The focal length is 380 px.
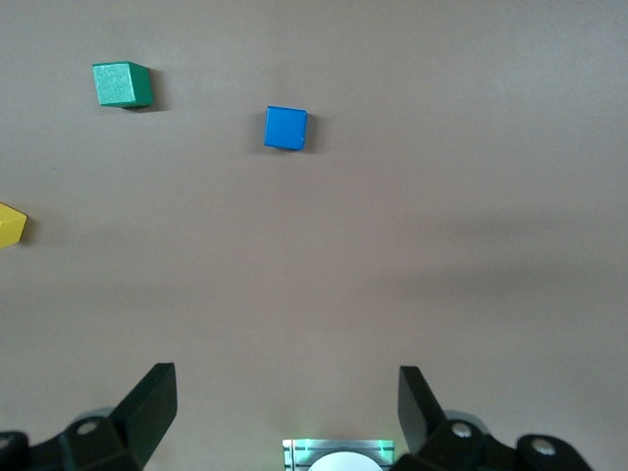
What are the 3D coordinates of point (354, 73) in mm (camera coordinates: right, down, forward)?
(51, -220, 507)

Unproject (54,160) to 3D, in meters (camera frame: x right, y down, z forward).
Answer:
(-0.384, -0.112, 0.552)

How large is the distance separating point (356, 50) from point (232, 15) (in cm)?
17.0

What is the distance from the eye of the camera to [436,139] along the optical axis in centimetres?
52.5

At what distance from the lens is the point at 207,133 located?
535 mm

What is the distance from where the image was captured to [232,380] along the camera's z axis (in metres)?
0.637

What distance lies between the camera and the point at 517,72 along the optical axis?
1.635 feet

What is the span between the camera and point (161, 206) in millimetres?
564

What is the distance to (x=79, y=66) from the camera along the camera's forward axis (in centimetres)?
51.6

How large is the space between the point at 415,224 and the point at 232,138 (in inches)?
11.46

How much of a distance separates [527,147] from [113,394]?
2.525 feet

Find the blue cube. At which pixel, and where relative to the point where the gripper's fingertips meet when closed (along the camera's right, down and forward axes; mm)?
(286, 129), offset (-28, -197, 320)

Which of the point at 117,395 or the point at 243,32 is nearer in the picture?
the point at 243,32

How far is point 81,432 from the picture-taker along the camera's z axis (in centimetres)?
10.2

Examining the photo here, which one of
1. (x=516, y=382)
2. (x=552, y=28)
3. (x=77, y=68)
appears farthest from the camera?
(x=516, y=382)

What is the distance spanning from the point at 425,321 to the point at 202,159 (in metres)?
0.418

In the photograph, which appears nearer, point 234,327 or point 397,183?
point 397,183

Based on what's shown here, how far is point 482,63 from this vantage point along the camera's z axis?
0.497 m
